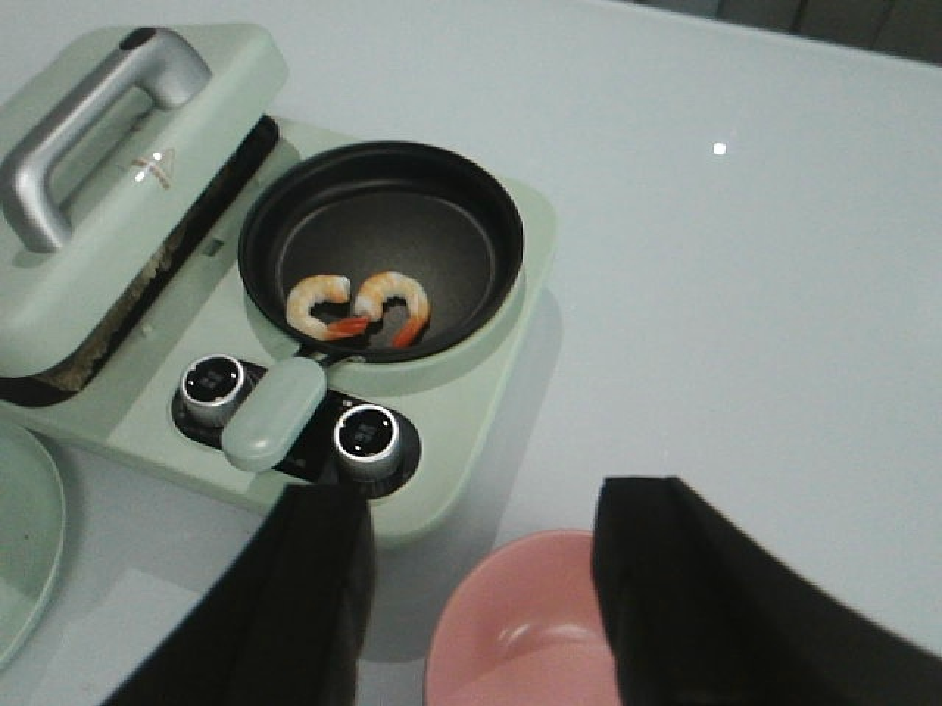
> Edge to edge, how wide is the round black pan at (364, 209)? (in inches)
6.4 in
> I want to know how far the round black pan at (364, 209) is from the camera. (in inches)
18.4 in
